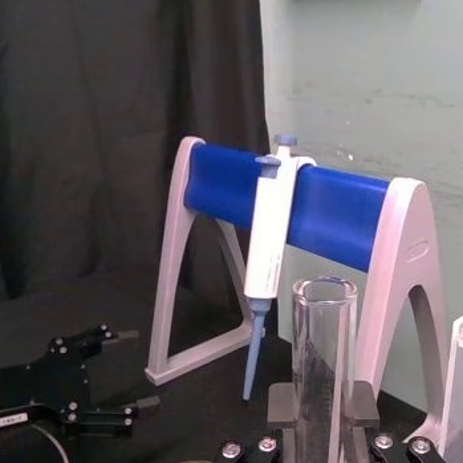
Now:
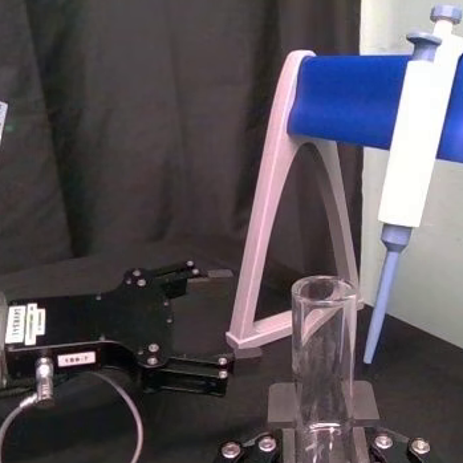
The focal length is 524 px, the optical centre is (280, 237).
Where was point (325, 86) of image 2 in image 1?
[211, 171]
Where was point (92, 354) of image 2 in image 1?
[24, 415]
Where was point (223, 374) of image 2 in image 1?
[128, 422]
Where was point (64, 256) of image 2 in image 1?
[1, 298]
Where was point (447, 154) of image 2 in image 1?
[294, 242]
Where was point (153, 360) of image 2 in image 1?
[72, 416]
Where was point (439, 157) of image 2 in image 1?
[289, 243]
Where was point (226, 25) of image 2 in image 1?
[139, 81]
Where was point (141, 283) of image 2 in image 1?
[62, 350]
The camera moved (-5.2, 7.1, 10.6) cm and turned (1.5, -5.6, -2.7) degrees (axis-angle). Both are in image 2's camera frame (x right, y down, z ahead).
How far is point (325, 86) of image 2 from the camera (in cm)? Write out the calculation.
In image 1: (211, 171)
Lens distortion: small
Corrected for the turn = (211, 171) rotated by (-1.5, 5.6, 2.7) degrees = (266, 183)
Disparity in y = 183 - 86 = 97 px
Pixels from centre = 183 - 237 = -54 px
Depth = (focal length × move down - pixels from centre × move ahead) / disparity = (524 × 7.1 - (-54) × 10.6) / 97 = (3720.4 - (-572.4)) / 97 = 4292.8 / 97 = 44.3 cm
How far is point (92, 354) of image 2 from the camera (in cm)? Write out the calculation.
In image 1: (24, 415)
Lens distortion: small
Corrected for the turn = (24, 415) rotated by (-1.5, 5.6, 2.7) degrees = (75, 412)
Disparity in y = 412 - 354 = 58 px
Pixels from centre = 412 - 237 = 175 px
Depth = (focal length × move down - pixels from centre × move ahead) / disparity = (524 × 7.1 - 175 × 10.6) / 58 = (3720.4 - 1855) / 58 = 1865.4 / 58 = 32.2 cm
